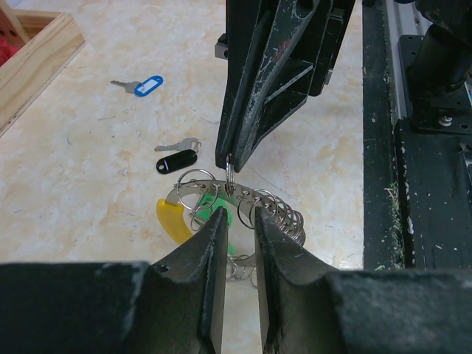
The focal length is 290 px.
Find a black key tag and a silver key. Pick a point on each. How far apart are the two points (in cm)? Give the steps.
Black key tag: pixel (184, 158), depth ~ 33.3 cm
Silver key: pixel (187, 144), depth ~ 35.0 cm
Gap across the image ~ 1.9 cm
Depth gap = 35.0 - 33.3 = 1.7 cm
Total distance = sqrt(gap across the image**2 + depth gap**2) = sqrt(1.9**2 + 1.7**2) = 2.5 cm
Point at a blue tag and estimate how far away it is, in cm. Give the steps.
Position in the image: (153, 82)
Edge pixels: (136, 94), (162, 77)
Apparent span = sqrt((162 - 136)**2 + (94 - 77)**2) = 31 px
True span ~ 4.7 cm
Depth = focal length * true span / apparent span = 290 * 4.7 / 31 = 44.0 cm
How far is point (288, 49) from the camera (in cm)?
13.4
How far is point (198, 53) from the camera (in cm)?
46.0
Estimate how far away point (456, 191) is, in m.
0.287
